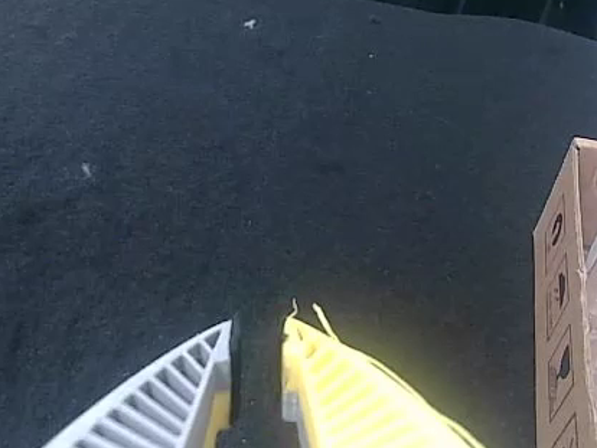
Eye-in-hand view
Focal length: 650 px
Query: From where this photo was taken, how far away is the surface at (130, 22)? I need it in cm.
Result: 39.1
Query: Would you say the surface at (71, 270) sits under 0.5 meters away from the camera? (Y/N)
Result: Y
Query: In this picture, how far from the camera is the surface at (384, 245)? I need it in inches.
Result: 11.1
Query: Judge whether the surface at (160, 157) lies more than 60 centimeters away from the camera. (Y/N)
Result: N
